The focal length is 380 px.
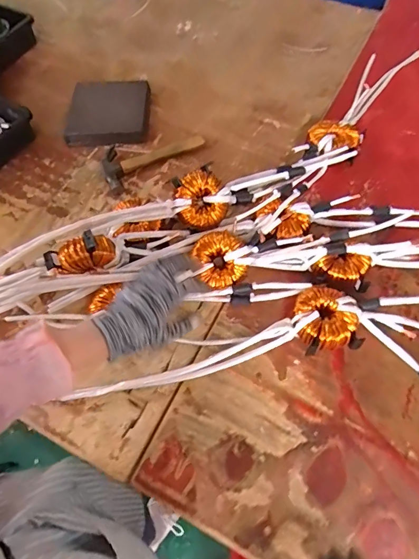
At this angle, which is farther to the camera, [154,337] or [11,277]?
[11,277]

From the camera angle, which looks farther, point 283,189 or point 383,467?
point 283,189

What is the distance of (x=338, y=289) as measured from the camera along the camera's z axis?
1.900 ft

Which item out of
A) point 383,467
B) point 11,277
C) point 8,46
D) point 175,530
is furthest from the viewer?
point 175,530

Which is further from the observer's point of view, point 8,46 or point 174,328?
point 8,46

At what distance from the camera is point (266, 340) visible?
562 mm

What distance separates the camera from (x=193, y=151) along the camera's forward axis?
73.9 centimetres

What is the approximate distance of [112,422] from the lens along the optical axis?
0.529 meters

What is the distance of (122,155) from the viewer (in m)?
0.741

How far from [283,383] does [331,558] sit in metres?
0.209

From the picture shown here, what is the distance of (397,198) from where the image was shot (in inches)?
28.04

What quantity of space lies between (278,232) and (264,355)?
0.649ft

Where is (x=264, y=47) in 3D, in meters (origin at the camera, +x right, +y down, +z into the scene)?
(0.136, -0.576, 0.938)

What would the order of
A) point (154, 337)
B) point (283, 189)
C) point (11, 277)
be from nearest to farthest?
point (154, 337)
point (11, 277)
point (283, 189)

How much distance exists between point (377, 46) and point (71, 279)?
2.790ft

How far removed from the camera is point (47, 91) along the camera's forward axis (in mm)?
883

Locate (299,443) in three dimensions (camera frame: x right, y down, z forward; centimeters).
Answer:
(12.3, 22.3, 51.4)

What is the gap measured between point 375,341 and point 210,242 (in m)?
0.290

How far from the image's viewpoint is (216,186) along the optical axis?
61.9cm

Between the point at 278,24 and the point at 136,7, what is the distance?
14.17 inches

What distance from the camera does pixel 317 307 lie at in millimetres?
563

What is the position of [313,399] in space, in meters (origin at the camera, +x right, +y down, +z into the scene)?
(0.149, 0.173, 0.542)

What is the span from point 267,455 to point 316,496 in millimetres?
77
